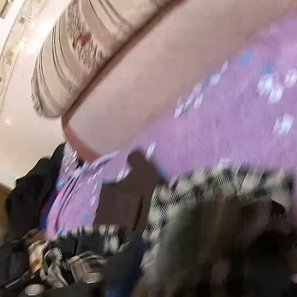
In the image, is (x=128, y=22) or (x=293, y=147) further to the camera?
(x=128, y=22)

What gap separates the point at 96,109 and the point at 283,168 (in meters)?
0.45

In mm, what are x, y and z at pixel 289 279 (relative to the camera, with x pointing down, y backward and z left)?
(51, -58, -53)

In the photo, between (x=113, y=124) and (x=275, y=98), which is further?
(x=113, y=124)

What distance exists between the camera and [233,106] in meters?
0.26

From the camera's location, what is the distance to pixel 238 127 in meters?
0.23

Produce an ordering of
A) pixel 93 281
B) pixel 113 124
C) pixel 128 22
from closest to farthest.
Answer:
pixel 93 281
pixel 128 22
pixel 113 124

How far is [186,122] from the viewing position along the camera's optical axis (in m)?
0.33

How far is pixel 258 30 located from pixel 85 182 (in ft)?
1.93

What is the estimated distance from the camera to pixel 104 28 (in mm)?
384

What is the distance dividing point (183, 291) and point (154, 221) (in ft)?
0.31

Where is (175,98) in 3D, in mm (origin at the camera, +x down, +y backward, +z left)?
(-106, -440, -54)

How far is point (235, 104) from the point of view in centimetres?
25.7

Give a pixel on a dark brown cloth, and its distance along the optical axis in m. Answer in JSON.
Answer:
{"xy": [127, 198], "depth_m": 0.316}

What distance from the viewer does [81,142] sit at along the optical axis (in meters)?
0.59

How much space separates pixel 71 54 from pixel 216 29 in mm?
317

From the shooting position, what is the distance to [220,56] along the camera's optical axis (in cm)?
36.8

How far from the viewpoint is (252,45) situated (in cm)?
30.5
